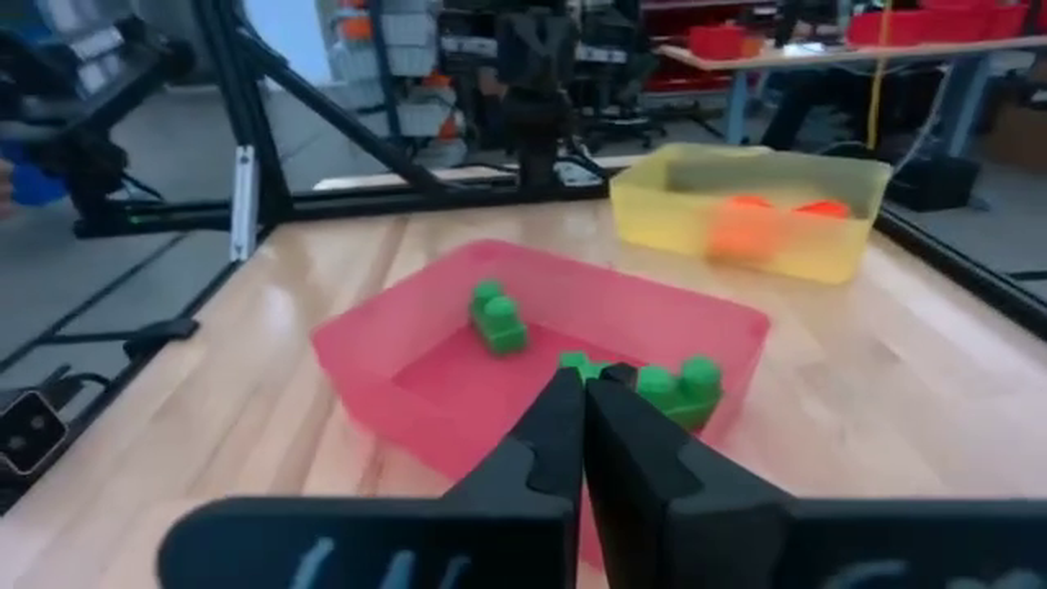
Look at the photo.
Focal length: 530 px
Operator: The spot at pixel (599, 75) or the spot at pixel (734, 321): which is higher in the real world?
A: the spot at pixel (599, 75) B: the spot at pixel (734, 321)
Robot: A: the spot at pixel (599, 75)
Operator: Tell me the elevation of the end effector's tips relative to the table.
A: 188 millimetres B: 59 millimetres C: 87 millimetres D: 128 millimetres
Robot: A: 188 millimetres
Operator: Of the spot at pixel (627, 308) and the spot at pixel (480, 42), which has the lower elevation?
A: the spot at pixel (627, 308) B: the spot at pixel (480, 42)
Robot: A: the spot at pixel (627, 308)
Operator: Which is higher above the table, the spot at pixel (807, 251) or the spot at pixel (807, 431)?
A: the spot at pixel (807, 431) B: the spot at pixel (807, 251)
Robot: B: the spot at pixel (807, 251)
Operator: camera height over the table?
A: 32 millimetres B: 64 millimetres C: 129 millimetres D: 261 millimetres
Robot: D: 261 millimetres
